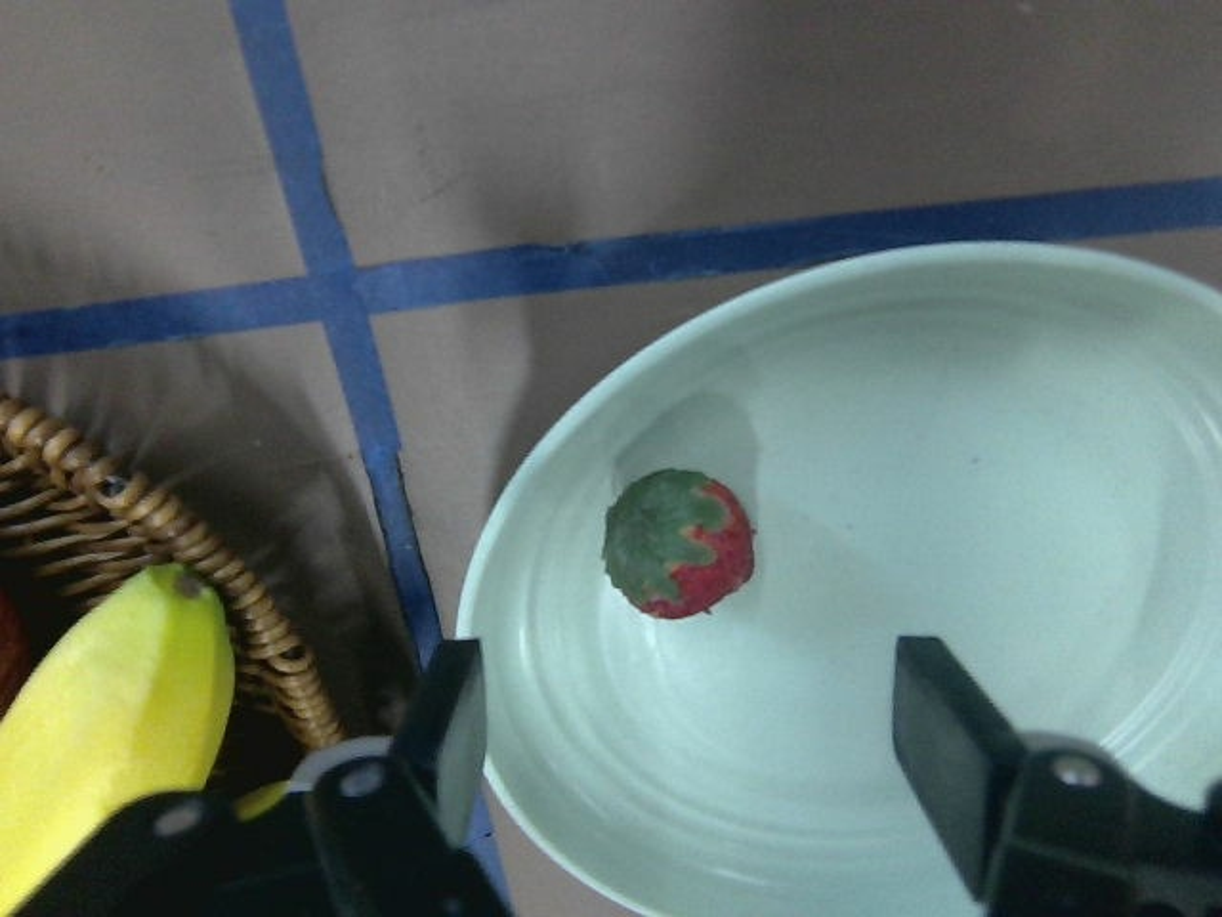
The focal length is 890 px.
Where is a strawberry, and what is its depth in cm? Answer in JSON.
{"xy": [676, 545], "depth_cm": 17.6}
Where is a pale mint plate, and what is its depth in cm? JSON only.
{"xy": [965, 440], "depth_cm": 19.0}
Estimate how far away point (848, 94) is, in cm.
16.1
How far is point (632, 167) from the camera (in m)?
0.168
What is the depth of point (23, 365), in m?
0.191
